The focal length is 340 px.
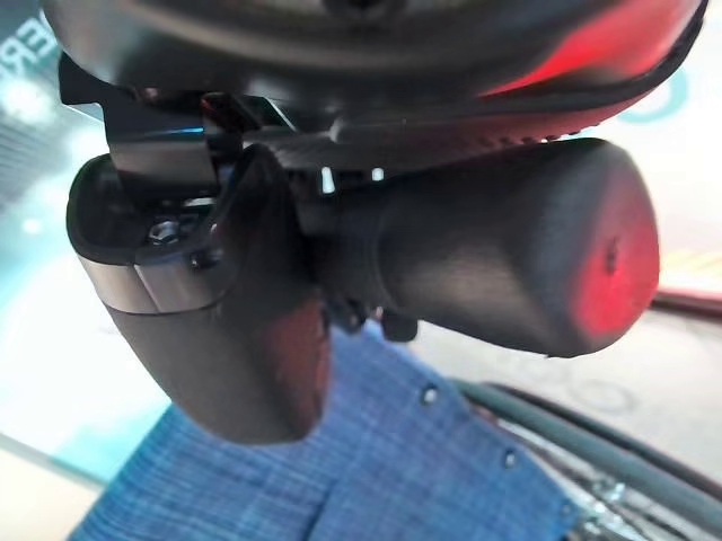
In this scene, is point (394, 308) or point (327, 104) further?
point (394, 308)

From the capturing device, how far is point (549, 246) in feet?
0.164

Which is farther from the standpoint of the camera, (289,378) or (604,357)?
(604,357)

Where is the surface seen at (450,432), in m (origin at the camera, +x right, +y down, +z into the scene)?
(0.068, 0.115, 0.260)

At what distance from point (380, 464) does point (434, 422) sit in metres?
0.050

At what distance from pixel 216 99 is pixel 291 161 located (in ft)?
0.089

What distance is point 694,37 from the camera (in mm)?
55

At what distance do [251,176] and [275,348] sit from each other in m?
0.035

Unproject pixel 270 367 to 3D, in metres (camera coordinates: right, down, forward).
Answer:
(-0.019, 0.018, 0.072)

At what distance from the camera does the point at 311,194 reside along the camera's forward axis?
0.093m

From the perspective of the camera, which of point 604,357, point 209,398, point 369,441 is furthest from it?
point 604,357

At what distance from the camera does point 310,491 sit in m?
0.216

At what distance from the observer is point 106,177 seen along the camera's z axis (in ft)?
0.198

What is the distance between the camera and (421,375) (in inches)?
9.93

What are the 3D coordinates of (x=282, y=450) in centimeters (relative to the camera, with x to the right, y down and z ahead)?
(-4.8, 10.4, 21.0)

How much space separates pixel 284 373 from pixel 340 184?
0.168 ft

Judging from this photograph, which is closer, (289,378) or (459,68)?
(459,68)

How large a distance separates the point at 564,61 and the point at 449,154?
0.079 ft

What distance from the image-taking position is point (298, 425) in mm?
85

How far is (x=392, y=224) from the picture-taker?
0.225 ft

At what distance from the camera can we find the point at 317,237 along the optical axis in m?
0.085

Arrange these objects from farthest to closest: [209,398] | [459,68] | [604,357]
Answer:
[604,357] > [209,398] > [459,68]

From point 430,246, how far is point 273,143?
0.041 metres
